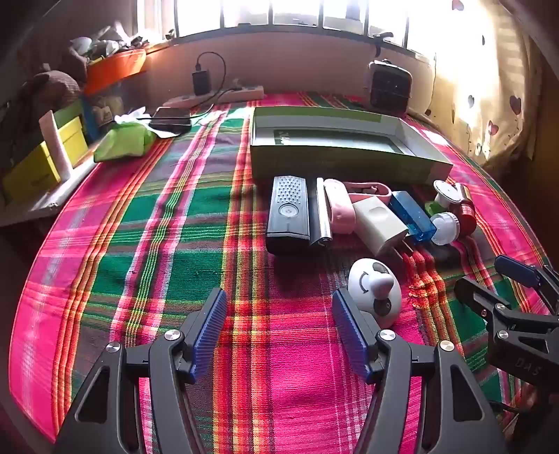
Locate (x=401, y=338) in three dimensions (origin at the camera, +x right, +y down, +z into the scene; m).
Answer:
(0.048, 0.040, 0.067)

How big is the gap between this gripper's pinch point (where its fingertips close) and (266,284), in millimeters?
9

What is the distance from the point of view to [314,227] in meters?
0.141

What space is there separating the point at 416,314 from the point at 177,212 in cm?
20.3

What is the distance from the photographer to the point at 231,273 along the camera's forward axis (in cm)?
13.7

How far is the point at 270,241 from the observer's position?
0.132 metres

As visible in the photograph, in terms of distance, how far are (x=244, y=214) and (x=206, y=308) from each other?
0.313 ft

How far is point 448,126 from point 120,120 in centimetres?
84.6

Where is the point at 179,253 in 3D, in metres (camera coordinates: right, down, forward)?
(-0.073, 0.011, 0.145)

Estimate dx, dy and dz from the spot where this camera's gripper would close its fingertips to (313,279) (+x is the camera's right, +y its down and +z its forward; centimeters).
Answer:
(2.2, -0.8, 0.3)

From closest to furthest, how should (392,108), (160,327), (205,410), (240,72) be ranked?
(205,410)
(160,327)
(392,108)
(240,72)

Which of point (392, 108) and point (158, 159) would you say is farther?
point (392, 108)

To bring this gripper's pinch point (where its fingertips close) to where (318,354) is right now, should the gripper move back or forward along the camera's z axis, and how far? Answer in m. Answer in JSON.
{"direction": "back", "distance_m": 0.028}

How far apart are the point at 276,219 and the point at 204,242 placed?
5.7cm

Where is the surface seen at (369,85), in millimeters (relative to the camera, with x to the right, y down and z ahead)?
(207, -349, 370)

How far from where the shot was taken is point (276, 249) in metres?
0.137

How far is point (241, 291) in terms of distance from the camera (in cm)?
12.9

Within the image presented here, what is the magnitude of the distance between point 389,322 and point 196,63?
0.719 m

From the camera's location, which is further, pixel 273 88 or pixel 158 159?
pixel 273 88

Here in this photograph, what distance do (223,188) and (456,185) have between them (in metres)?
0.249

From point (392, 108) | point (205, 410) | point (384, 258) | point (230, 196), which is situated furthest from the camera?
point (392, 108)

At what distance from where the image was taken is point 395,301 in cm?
10.6

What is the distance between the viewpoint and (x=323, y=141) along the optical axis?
0.872ft

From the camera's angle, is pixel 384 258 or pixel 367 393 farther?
pixel 384 258

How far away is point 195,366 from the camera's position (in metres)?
0.062

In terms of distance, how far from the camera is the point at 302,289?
130 mm

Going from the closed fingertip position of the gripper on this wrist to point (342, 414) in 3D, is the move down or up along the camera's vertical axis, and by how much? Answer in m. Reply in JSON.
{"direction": "down", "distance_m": 0.056}
